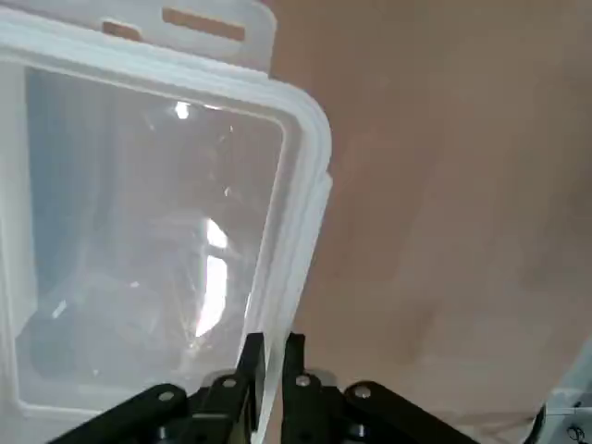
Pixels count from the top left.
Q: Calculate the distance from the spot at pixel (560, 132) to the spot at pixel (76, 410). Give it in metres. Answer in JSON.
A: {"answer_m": 0.463}
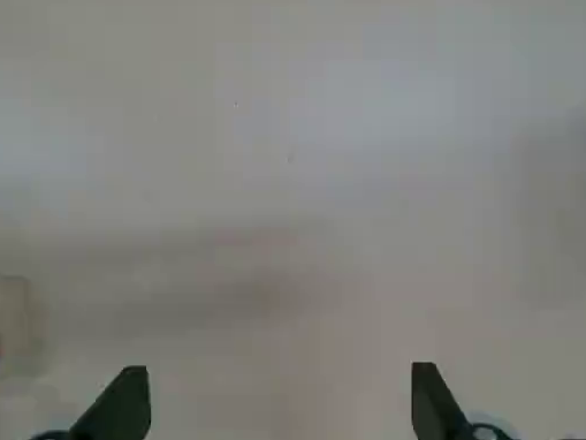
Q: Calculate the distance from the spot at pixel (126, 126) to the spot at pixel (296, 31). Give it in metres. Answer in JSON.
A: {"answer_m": 0.256}
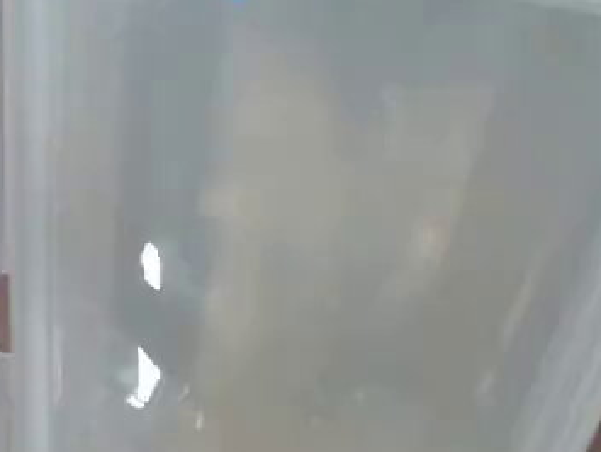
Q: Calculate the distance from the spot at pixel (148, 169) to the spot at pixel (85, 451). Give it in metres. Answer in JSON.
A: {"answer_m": 0.123}
